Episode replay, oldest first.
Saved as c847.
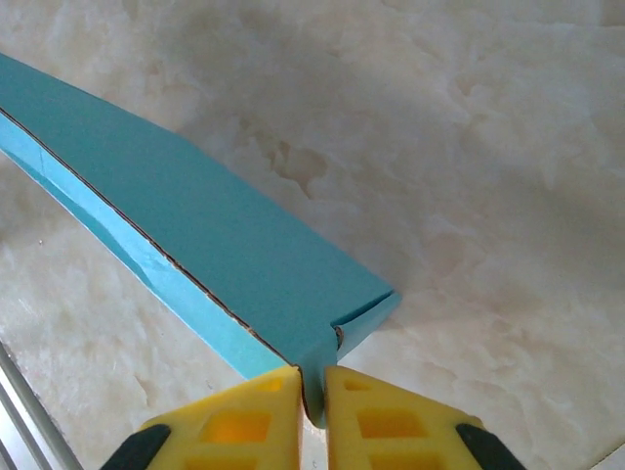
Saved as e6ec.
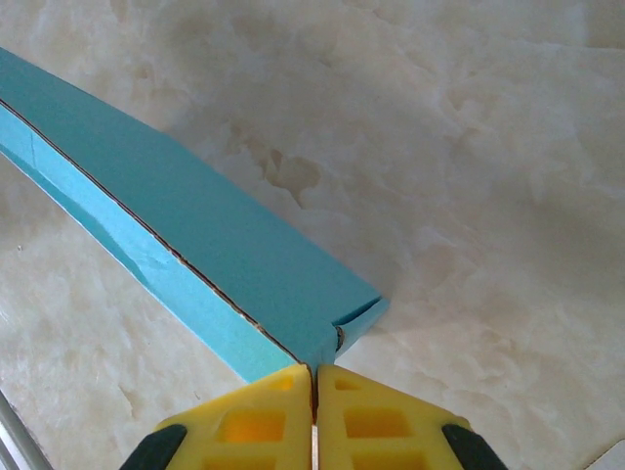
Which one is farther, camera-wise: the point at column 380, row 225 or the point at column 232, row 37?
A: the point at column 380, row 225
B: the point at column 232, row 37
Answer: B
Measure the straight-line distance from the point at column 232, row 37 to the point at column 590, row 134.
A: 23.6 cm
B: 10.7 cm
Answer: A
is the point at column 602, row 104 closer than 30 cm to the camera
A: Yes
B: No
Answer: A
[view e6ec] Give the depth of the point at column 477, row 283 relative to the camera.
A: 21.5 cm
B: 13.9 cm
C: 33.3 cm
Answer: A
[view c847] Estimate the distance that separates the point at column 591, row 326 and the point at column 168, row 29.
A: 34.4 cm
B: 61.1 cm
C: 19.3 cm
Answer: A
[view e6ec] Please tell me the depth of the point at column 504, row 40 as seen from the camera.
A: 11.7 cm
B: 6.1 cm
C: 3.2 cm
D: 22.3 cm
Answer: D
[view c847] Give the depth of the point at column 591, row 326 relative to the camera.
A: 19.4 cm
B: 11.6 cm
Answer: A
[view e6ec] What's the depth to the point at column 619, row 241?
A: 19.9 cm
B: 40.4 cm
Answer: A
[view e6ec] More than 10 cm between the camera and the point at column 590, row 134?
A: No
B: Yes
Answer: B
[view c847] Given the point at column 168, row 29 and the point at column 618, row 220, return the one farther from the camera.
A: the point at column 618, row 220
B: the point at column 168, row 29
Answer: B
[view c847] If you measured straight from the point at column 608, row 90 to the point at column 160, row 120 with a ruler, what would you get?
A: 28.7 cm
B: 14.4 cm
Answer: A
